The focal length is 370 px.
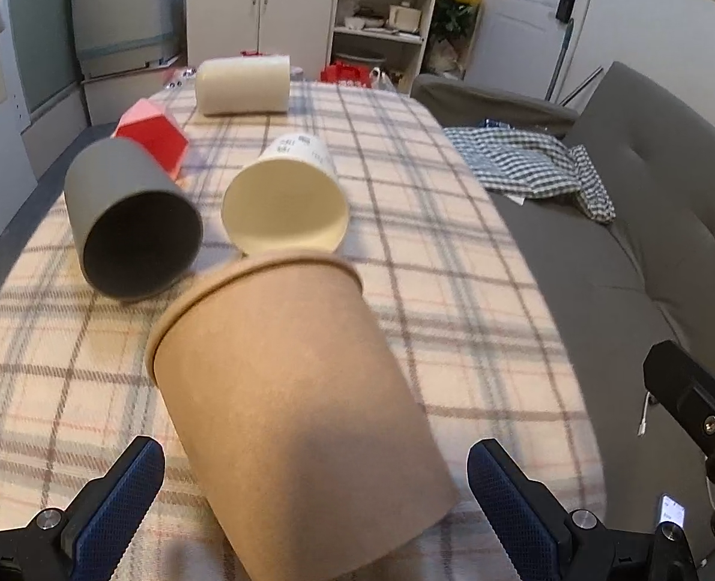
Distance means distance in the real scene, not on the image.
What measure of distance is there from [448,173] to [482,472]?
0.314 m

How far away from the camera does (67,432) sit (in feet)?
0.421

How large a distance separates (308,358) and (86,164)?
0.195 metres

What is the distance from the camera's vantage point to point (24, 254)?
7.69 inches

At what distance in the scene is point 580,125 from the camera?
0.929 m

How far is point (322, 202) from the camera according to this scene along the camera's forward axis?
0.664 feet

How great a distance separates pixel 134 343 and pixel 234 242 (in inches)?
3.31

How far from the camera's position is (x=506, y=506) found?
7.9cm

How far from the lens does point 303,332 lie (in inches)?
3.88

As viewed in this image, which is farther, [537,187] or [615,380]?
[537,187]

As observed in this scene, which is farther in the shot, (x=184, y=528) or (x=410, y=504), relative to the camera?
(x=184, y=528)

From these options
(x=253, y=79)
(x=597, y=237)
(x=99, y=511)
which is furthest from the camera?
(x=597, y=237)

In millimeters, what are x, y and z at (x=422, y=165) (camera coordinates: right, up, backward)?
(67, 126, -355)

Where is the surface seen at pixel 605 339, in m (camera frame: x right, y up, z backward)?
(0.445, -0.070, -0.547)

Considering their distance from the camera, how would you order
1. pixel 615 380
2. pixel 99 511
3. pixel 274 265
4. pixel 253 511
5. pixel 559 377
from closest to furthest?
pixel 99 511 < pixel 253 511 < pixel 274 265 < pixel 559 377 < pixel 615 380

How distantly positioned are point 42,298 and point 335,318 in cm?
20.7

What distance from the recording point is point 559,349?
222 millimetres

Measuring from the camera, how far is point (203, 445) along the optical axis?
0.295ft

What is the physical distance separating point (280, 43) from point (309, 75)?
0.758ft

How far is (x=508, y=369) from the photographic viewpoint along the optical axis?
8.00 inches

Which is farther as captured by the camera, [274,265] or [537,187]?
[537,187]

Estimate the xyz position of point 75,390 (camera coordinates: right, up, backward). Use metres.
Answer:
(-0.144, -0.048, -0.144)

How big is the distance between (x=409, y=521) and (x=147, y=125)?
0.296 meters
